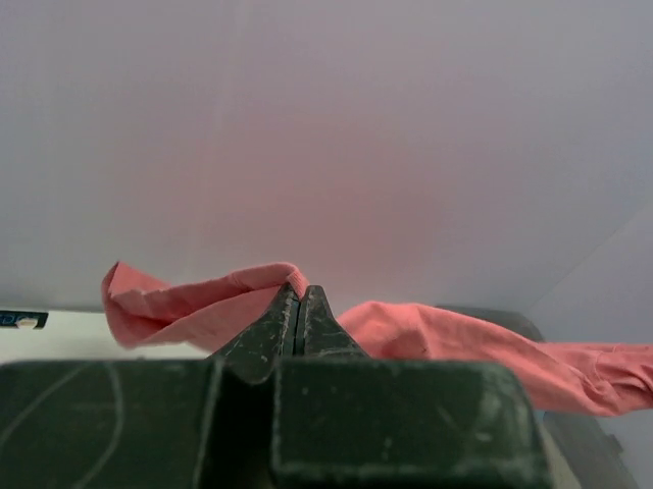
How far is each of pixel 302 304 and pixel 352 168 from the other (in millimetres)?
500

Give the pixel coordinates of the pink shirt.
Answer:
(183, 306)

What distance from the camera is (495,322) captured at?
965 millimetres

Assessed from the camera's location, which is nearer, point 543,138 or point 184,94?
point 184,94

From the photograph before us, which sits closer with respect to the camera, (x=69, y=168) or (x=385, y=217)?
(x=69, y=168)

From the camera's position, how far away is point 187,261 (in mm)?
670

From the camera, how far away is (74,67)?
0.42 meters

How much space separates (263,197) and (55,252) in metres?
0.33

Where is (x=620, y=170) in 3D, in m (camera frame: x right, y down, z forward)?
(0.542, -0.140, 0.710)

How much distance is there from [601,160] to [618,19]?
0.25 meters

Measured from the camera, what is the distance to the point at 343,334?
0.314 ft

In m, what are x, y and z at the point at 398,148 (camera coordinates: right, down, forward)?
(0.117, -0.147, 0.588)

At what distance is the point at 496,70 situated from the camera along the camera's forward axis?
52.7cm

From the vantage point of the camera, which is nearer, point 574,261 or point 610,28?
point 610,28

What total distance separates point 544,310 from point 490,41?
704mm

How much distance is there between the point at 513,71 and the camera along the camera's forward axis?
0.53m

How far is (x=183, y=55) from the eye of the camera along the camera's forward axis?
44.0 centimetres

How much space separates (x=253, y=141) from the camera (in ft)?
1.75
